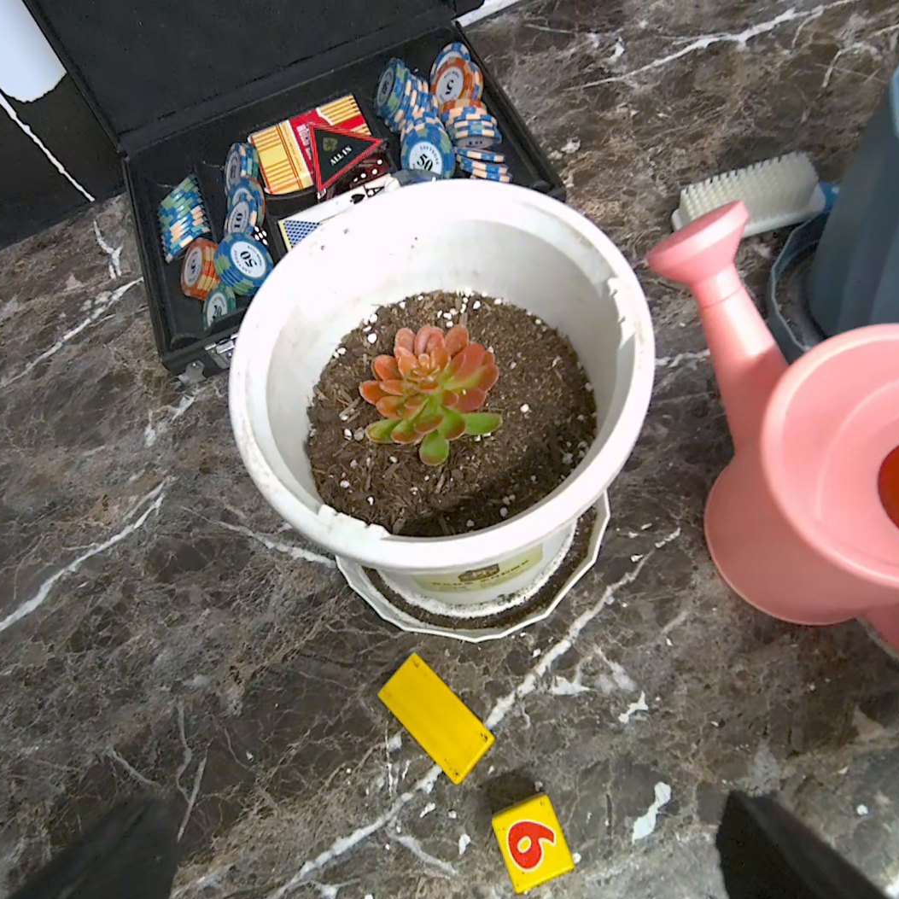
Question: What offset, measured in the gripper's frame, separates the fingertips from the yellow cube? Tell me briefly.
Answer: Looks like 38 millimeters to the right, 158 millimeters down and 102 millimeters forward.

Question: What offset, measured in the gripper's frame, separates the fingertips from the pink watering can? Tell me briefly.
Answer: Looks like 143 millimeters to the right, 9 millimeters up and 136 millimeters forward.

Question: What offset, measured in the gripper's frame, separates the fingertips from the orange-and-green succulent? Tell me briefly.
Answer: Looks like 6 millimeters to the left, 16 millimeters up and 171 millimeters forward.

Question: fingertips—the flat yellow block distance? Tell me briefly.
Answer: 208 millimeters, roughly.

